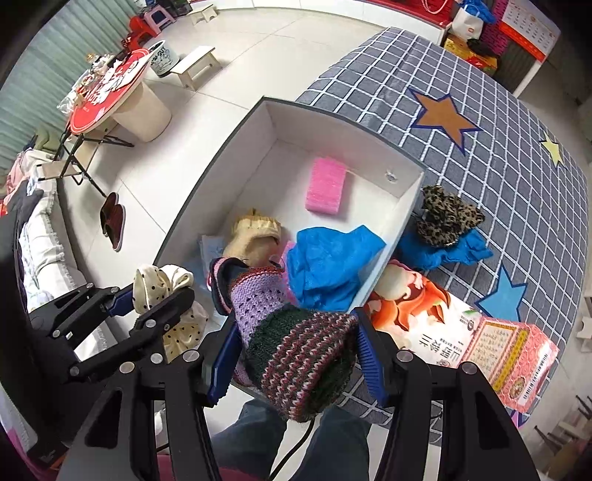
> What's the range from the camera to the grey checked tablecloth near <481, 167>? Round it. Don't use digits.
eleven inches
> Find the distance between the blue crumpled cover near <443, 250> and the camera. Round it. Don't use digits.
ten inches
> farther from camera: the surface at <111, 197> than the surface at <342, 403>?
yes
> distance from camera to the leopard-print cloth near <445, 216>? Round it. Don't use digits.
nine inches
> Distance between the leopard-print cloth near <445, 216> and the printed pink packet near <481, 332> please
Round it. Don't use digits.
six inches
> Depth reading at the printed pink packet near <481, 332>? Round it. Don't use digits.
seven inches
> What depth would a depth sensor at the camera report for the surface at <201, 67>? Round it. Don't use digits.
forty-one inches
